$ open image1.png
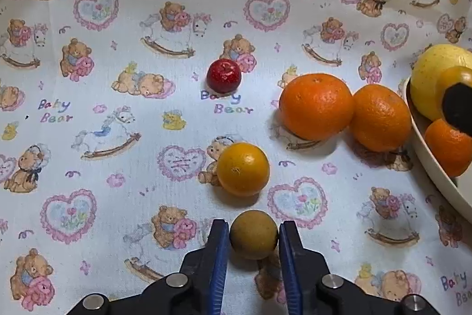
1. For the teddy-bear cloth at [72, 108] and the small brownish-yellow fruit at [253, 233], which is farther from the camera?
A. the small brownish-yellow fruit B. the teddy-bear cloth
B
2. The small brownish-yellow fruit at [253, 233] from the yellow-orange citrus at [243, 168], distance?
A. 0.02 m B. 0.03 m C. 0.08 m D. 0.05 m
B
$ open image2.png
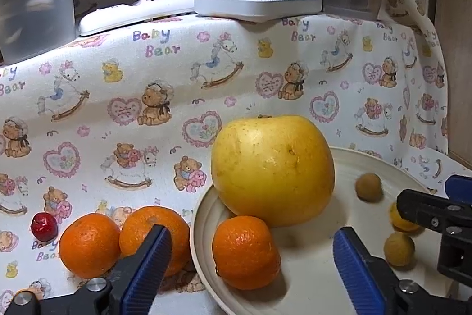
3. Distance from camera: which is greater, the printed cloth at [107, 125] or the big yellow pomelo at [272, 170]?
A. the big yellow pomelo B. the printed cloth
B
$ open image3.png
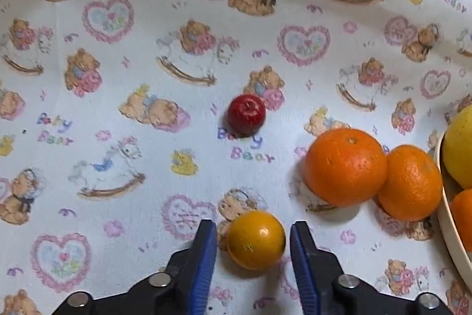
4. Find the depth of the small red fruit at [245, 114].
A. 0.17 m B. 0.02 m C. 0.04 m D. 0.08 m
A
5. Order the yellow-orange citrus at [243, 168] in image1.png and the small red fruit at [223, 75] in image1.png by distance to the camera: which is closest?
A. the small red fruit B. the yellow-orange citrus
B
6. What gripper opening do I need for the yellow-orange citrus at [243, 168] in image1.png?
0.03 m.
